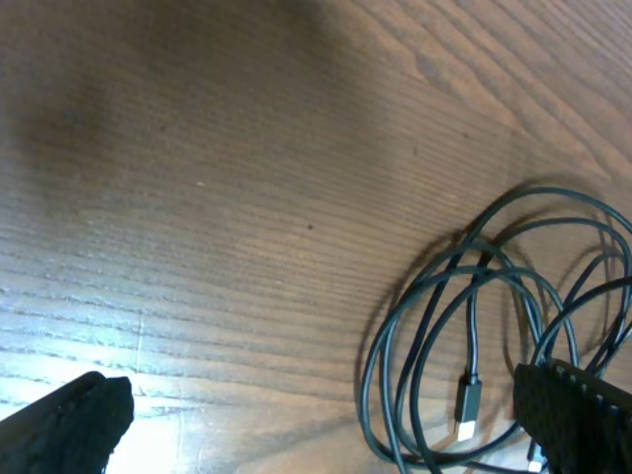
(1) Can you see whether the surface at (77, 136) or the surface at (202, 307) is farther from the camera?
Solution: It would be the surface at (202, 307).
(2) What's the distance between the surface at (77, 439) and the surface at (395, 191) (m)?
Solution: Roughly 0.182m in a straight line.
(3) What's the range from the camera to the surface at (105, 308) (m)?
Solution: 0.169m, roughly.
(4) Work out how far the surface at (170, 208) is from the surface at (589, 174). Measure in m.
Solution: That's roughly 0.296m.
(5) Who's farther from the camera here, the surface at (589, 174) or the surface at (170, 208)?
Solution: The farther one is the surface at (589, 174).
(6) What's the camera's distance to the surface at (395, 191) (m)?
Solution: About 0.229m.
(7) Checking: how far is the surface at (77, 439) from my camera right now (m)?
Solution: That's 0.083m.
